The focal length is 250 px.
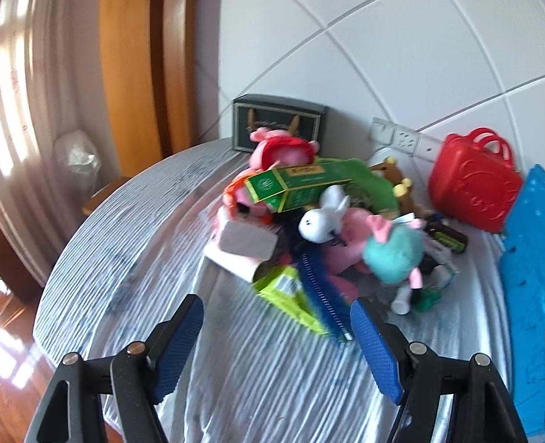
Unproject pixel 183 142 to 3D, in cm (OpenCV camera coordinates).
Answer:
(-32.4, -29.4, 82.9)

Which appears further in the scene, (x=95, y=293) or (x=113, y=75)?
(x=113, y=75)

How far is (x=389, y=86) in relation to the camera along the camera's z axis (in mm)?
581

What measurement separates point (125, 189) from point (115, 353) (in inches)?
18.29

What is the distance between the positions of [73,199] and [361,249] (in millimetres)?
1454

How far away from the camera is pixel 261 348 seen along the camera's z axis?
0.316m

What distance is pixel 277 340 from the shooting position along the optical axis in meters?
0.328

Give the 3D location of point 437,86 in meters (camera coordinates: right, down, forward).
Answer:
(0.477, -0.403, 0.515)

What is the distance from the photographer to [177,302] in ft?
1.186

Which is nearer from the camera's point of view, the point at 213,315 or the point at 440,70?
the point at 213,315

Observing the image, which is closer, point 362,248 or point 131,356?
point 131,356

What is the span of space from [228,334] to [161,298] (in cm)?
12.9

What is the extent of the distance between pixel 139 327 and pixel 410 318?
0.454 m

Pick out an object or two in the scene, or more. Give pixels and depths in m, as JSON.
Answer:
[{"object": "green carton", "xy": [296, 186], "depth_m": 0.399}, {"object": "brown bear", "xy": [399, 188], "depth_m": 0.467}]

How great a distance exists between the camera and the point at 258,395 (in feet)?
0.861

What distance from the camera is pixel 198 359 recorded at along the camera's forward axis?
0.946 ft

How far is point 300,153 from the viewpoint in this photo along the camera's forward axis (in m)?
0.439

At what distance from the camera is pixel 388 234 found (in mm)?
364
